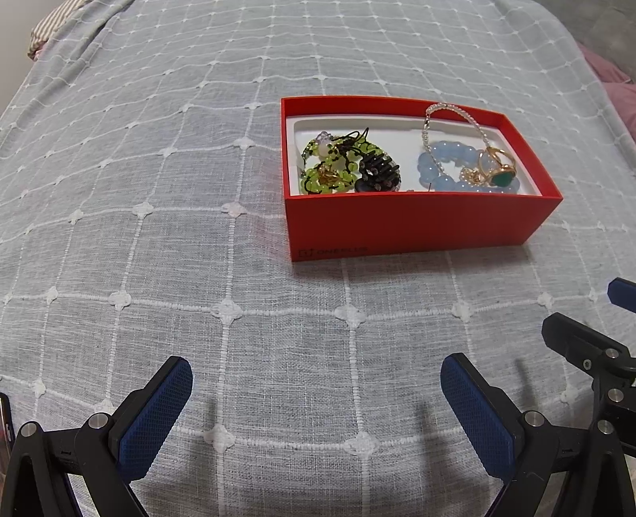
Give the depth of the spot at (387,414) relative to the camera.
Approx. 13.2cm.
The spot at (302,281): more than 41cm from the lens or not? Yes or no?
No.
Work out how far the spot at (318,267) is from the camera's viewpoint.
Approx. 17.3cm.
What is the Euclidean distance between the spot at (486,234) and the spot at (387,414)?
Approx. 13.0cm.
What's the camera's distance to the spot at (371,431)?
Approx. 12.7cm.
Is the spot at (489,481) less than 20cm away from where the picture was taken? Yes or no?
Yes.
